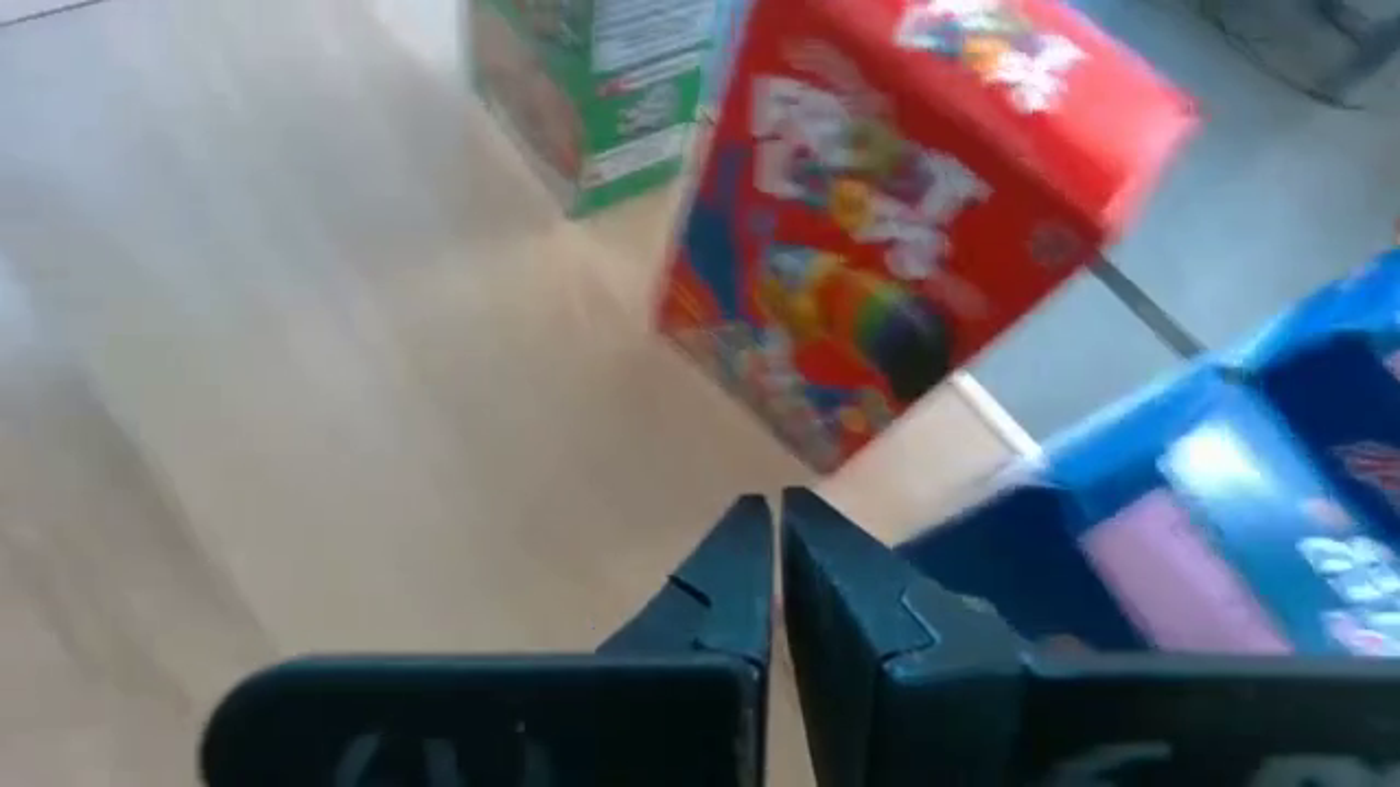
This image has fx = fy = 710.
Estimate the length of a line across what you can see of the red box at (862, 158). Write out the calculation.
Actual size ≈ 6.9 cm
Edges: (739, 47), (1029, 309)
Apparent size = √((1029 − 739)² + (309 − 47)²) = 391 px
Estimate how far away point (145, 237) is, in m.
0.192
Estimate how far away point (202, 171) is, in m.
0.204
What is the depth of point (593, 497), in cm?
19.0
